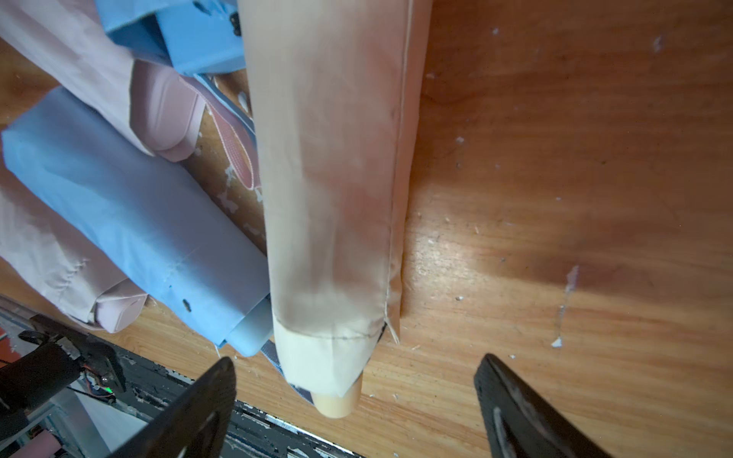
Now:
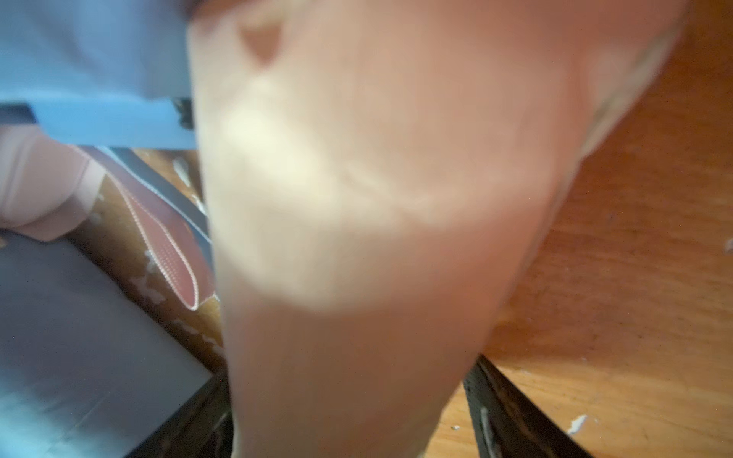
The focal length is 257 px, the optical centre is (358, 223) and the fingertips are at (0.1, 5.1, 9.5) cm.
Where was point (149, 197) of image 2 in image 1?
[224, 111]
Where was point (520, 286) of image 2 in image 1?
[481, 134]
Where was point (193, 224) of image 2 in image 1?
[249, 130]
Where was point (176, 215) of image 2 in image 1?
[239, 121]
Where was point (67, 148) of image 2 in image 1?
[185, 88]
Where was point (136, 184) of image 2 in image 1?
[217, 103]
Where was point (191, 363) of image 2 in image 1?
[257, 253]
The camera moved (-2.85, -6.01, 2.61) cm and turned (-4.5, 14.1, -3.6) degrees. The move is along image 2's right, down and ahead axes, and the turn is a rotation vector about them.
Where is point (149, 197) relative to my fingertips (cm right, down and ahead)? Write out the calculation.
In image 1: (224, 111)
Lens distortion: small
Corrected for the turn = (224, 111) rotated by (4.5, -14.1, 3.6) degrees = (131, 49)
Parallax in y = 49 - 197 = -148 px
Pixels from centre = 49 - 223 = -174 px
Depth = (focal length * move down - pixels from centre * move ahead) / parallax = (257 * (-6.01) - (-174) * 2.61) / (-148) = (-1544.57 - (-454.14)) / (-148) = -1090.43 / (-148) = 7.4 cm
Right of the camera = (x - centre x) * depth / focal length = (149 - 358) * 7.4 / 257 = -6.0 cm
Down from the camera = (y - centre y) * depth / focal length = (197 - 223) * 7.4 / 257 = -0.7 cm
Offset = (right, down, depth) - fingertips = (-6.0, -0.7, 7.4) - (0.1, 5.1, 9.5) = (-6.1, -5.8, -2.1) cm
If I closed now, would that point be between the fingertips? no
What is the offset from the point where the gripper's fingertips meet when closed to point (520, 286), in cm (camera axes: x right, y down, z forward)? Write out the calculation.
In image 1: (481, 134)
Lens distortion: small
Corrected for the turn = (481, 134) rotated by (4.5, -14.1, 3.6) degrees = (418, 125)
Parallax in y = 125 - 286 = -161 px
Pixels from centre = 125 - 223 = -98 px
Depth = (focal length * move down - pixels from centre * move ahead) / parallax = (257 * (-6.01) - (-98) * 2.61) / (-161) = (-1544.57 - (-255.78)) / (-161) = -1288.79 / (-161) = 8.0 cm
Right of the camera ~ 5.0 cm
Down from the camera ~ 1.8 cm
Offset = (right, down, depth) - fingertips = (5.0, 1.8, 8.0) - (0.1, 5.1, 9.5) = (4.9, -3.3, -1.5) cm
If I closed now, would that point be between the fingertips? no
